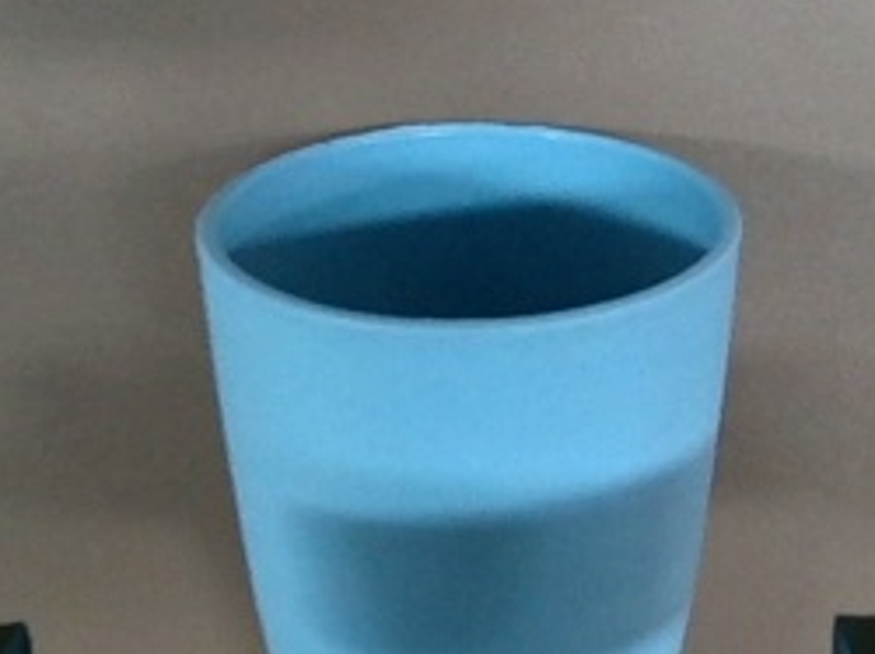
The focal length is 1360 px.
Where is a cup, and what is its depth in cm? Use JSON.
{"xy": [491, 589], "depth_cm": 17.9}
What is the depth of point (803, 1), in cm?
22.2
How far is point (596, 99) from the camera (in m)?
0.227
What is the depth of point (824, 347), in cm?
23.6
